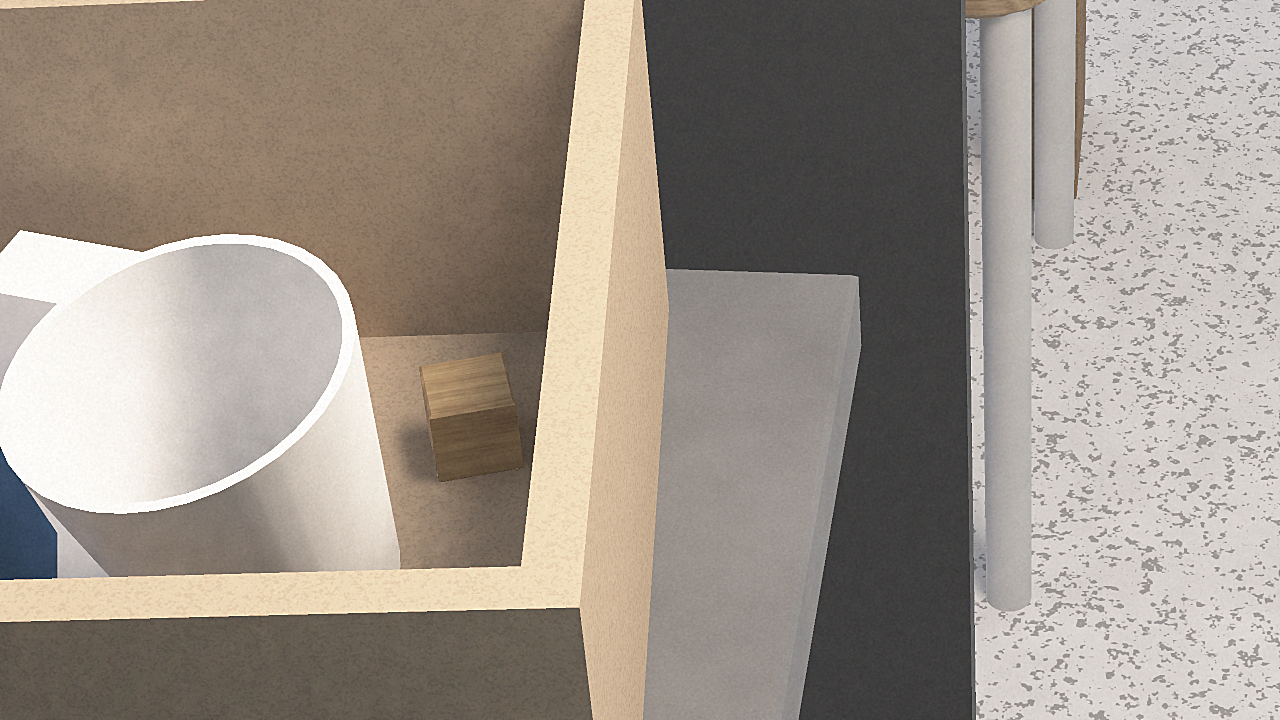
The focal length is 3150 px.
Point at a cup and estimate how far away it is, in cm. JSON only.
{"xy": [201, 408], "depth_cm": 78.9}
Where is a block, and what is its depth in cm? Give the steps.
Pixel: (471, 417)
Edges: (462, 359), (481, 474)
Apparent size = sqrt((481 - 462)**2 + (474 - 359)**2) = 117 px
Real size ~ 3.2 cm
Depth = focal length * real size / apparent size = 3150 * 3.2 / 117 = 86.2 cm
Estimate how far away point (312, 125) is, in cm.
88.0
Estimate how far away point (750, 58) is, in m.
1.194
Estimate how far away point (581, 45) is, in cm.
82.3
